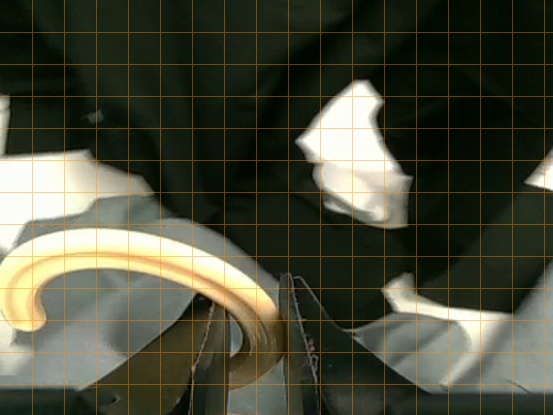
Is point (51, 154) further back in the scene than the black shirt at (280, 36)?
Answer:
yes
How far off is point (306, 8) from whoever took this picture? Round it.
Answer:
I'd say 0.30 meters.
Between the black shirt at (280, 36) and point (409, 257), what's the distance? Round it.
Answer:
My estimate is 0.26 meters.
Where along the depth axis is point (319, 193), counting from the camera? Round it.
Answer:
Depth: 0.50 meters.
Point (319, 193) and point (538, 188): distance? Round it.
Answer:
About 0.23 meters, straight-line.
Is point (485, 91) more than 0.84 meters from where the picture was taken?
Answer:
no
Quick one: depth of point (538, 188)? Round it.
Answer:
0.57 meters from the camera.
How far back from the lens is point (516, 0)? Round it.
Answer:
That's 0.29 meters.
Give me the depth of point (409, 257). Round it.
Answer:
About 0.51 meters.
